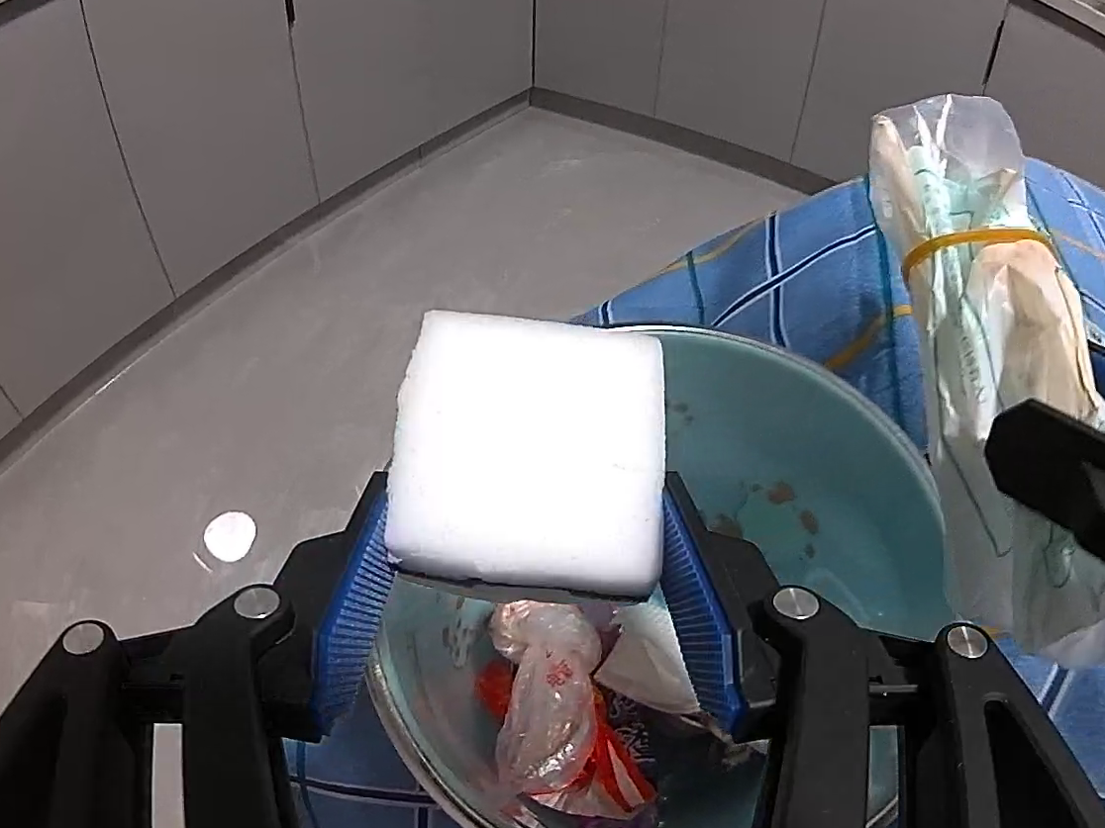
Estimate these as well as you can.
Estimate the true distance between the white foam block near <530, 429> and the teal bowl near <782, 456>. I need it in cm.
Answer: 20.1
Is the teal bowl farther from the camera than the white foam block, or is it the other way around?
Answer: teal bowl
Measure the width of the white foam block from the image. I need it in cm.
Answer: 5.1
